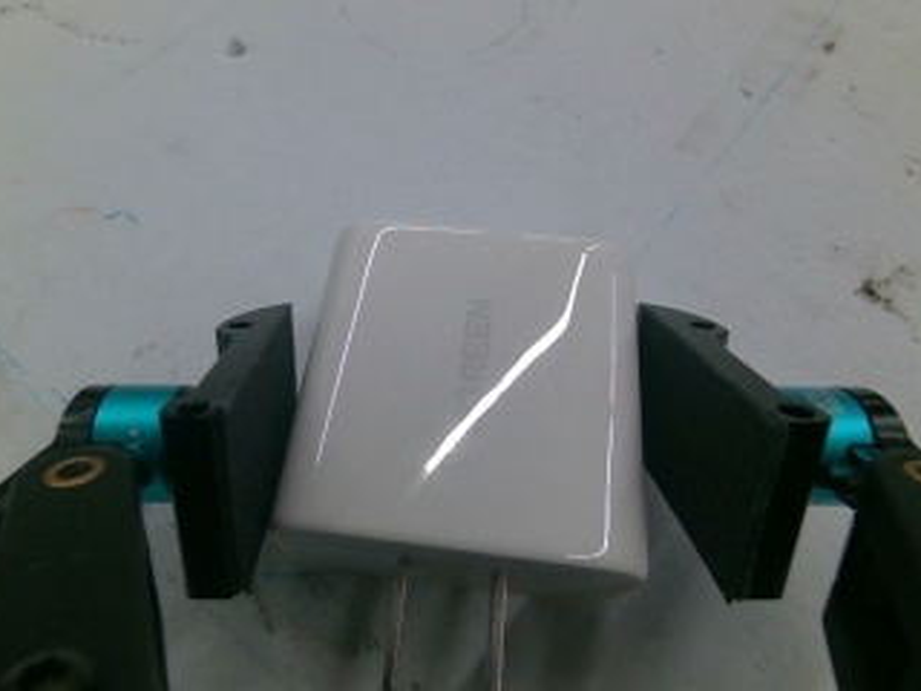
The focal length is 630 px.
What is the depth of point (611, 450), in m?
0.076
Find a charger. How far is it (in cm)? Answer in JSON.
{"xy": [461, 473], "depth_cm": 7.5}
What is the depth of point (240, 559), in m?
0.071
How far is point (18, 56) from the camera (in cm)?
16.2
